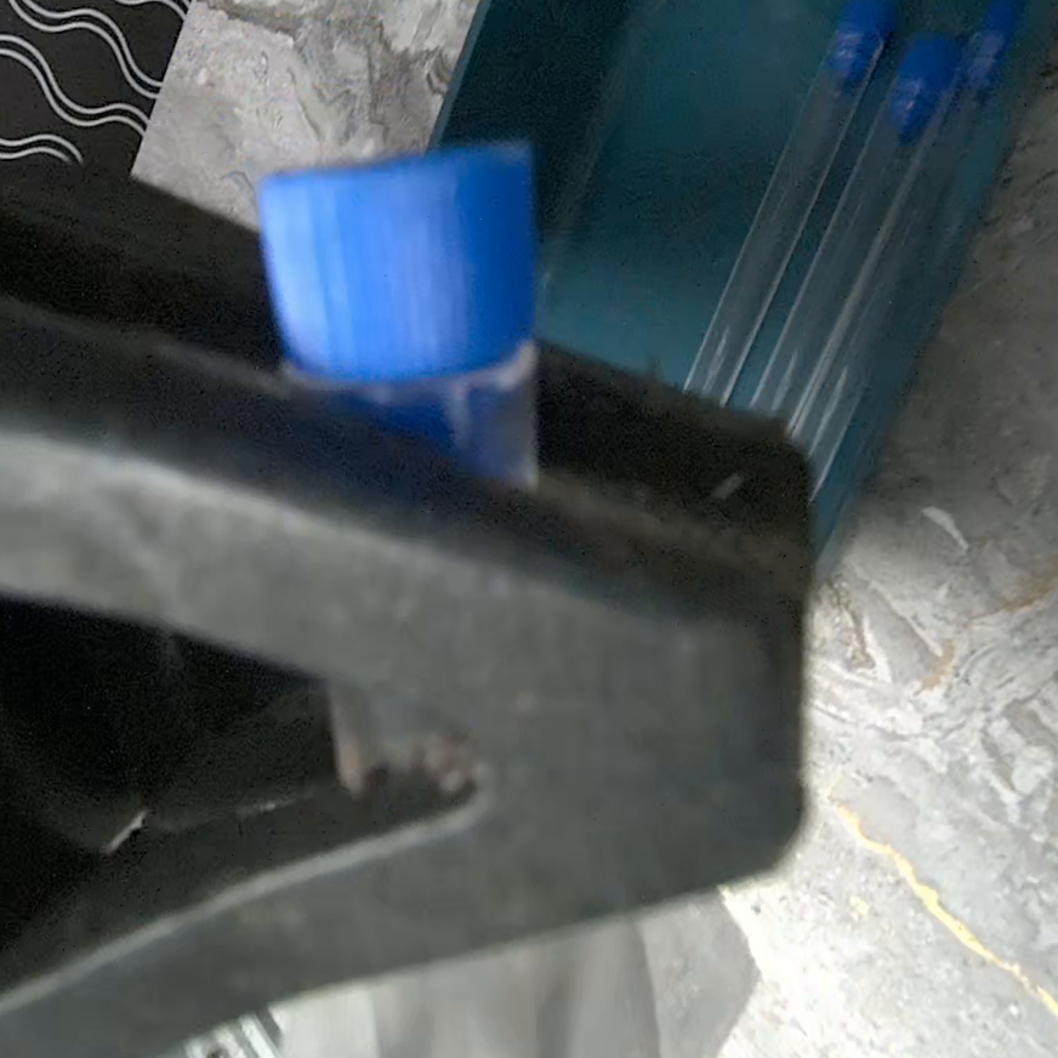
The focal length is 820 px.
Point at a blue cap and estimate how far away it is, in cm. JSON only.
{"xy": [398, 244], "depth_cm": 5.0}
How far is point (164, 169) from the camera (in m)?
0.512
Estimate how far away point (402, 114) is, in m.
0.383
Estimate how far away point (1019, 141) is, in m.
0.226
